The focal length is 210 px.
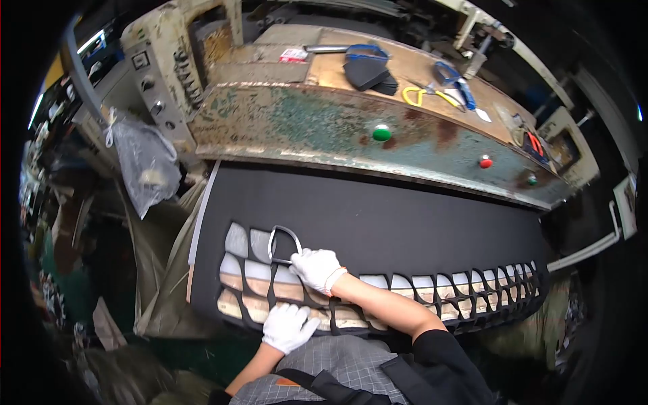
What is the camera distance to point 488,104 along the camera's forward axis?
0.53 m

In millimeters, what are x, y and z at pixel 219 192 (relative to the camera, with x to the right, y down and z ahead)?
(-326, -32, 509)

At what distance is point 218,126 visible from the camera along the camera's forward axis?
1.366ft

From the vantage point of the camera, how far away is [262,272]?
0.49 meters

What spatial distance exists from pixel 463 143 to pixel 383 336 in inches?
21.33

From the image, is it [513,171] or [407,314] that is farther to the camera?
[513,171]

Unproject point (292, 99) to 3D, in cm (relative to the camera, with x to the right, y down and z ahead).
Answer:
(-8.9, -20.6, 36.5)

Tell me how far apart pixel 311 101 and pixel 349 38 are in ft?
1.25

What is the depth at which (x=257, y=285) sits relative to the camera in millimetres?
478

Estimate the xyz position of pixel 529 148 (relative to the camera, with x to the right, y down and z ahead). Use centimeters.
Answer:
(64.2, -18.7, 44.5)

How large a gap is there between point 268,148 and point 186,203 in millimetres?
376

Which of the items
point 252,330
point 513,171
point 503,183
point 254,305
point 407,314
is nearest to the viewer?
point 407,314

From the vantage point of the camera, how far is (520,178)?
1.777ft

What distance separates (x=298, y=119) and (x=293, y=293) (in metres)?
0.42

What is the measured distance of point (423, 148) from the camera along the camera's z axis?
47.5cm

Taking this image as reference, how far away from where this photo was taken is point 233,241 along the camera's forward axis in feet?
1.61

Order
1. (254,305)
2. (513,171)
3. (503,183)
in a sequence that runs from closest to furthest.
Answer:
1. (254,305)
2. (513,171)
3. (503,183)

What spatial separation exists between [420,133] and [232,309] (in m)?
0.62

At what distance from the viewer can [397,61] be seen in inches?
19.53

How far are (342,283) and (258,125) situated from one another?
0.39 metres

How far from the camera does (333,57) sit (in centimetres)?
43.6

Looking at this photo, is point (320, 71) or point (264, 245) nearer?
point (320, 71)
